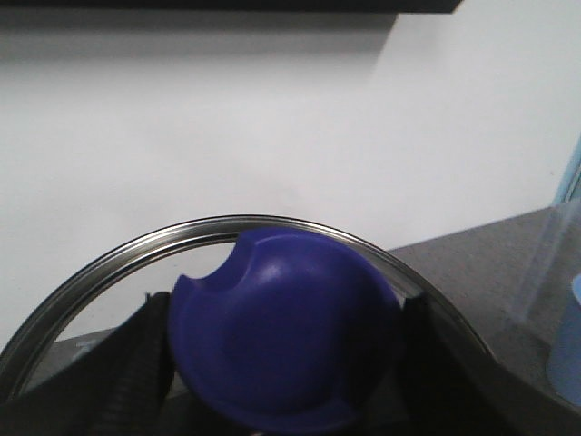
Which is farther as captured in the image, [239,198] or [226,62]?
[239,198]

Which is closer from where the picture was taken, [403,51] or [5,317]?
[5,317]

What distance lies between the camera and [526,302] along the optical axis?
0.544 metres

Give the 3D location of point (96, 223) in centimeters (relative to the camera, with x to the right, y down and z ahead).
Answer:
(-16.7, 2.0, 38.7)

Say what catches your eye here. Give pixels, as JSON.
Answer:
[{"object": "glass lid", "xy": [228, 228]}]

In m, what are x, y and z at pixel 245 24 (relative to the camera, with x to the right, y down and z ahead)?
(-0.037, -0.141, 0.362)

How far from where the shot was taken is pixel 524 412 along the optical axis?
0.068 meters

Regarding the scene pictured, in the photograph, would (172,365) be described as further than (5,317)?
No

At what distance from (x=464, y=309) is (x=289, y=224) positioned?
39.3 cm

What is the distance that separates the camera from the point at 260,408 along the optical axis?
0.324ft

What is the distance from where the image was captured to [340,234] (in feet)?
0.685

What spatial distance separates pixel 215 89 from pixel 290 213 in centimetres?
16.7

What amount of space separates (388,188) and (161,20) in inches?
12.71

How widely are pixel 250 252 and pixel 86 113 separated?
0.266 m

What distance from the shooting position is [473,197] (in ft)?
2.080

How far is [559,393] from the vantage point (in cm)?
42.7

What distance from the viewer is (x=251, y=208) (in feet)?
1.509

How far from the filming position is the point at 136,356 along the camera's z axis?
7.3cm
